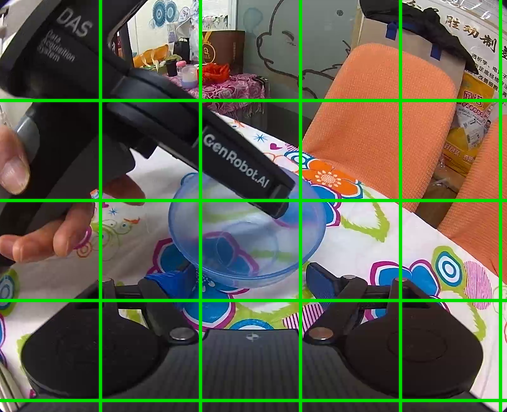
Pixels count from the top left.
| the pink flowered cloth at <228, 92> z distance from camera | 43 inches. |
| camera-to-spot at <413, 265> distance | 7 inches. |
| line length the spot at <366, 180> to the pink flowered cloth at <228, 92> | 32 inches. |
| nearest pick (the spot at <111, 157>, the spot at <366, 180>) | The spot at <111, 157>. |
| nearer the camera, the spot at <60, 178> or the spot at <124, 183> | The spot at <60, 178>. |
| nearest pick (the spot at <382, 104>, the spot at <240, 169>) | The spot at <240, 169>. |
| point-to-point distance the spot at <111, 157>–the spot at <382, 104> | 24 inches. |
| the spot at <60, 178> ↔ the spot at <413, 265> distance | 10 inches. |
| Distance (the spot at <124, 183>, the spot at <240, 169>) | 3 inches. |
